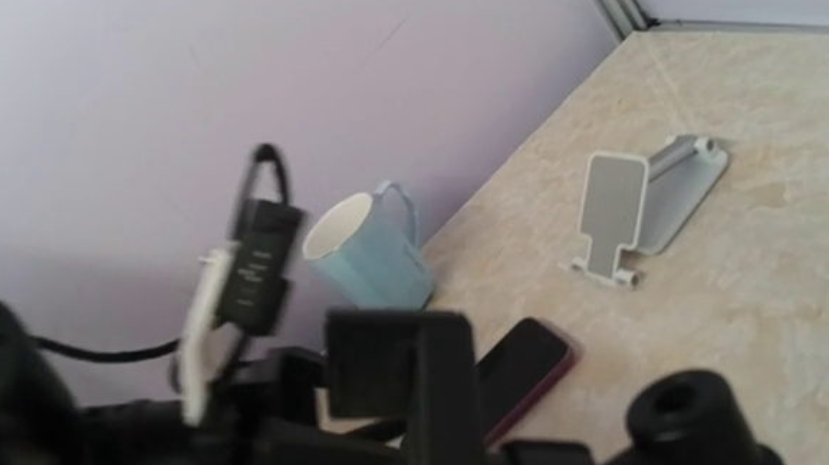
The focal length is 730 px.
Starting from the middle of the photo, should the arm slide left or right to touch the small white holder located at (640,200)?
(A) right
(B) left
=> (A) right
In an unmirrored copy of the camera image, which side of the dark red-edged phone would the light blue mug appear on: right or left?
(A) left
(B) right
=> (A) left
Which of the light blue mug or the dark red-edged phone would come nearer the other if slid leftward in the camera's view?
(A) the light blue mug
(B) the dark red-edged phone
=> (B) the dark red-edged phone
